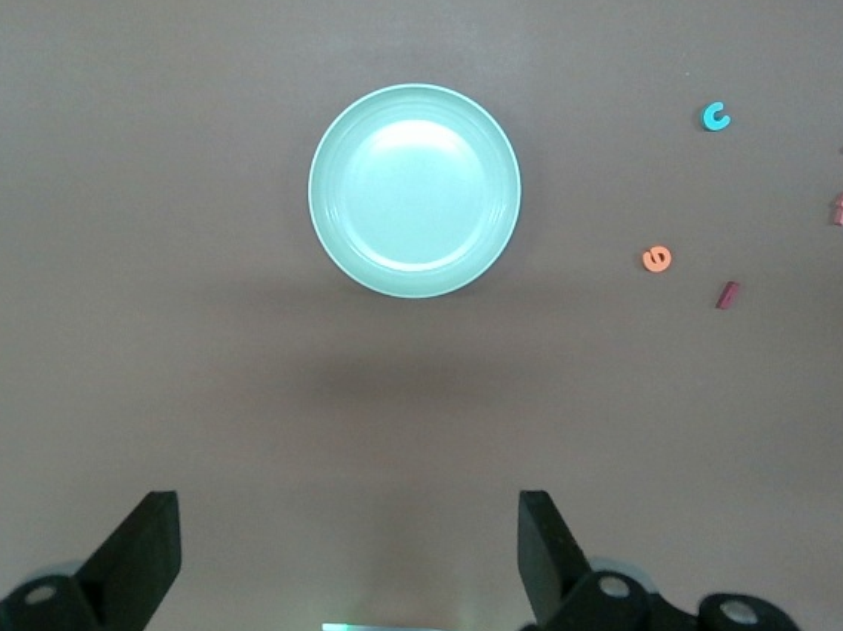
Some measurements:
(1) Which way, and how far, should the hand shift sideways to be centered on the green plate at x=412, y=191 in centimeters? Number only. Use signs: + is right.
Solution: 3.4
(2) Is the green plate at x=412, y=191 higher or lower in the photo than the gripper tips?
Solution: higher
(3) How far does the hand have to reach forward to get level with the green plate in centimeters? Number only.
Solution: 40.2
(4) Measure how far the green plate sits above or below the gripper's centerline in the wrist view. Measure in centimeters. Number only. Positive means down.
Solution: -11.9
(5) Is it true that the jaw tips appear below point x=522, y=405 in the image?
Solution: yes
